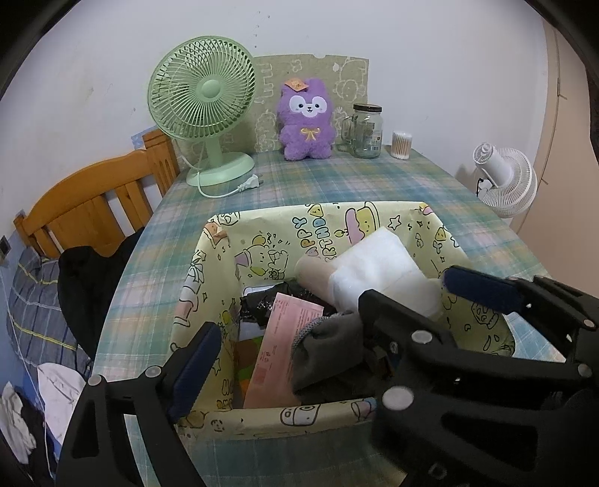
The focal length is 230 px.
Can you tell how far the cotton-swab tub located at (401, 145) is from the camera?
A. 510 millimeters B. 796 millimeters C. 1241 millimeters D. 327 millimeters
A. 510 millimeters

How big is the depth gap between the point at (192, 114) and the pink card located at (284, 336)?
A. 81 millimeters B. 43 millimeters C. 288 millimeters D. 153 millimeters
D. 153 millimeters

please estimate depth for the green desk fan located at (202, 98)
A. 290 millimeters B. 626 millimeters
A. 290 millimeters

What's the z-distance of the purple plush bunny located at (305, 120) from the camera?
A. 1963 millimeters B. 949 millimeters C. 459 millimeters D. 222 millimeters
C. 459 millimeters

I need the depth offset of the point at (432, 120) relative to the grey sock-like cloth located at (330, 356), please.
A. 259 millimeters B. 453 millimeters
B. 453 millimeters

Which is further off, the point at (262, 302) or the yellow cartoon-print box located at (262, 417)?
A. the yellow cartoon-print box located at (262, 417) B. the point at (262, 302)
B. the point at (262, 302)

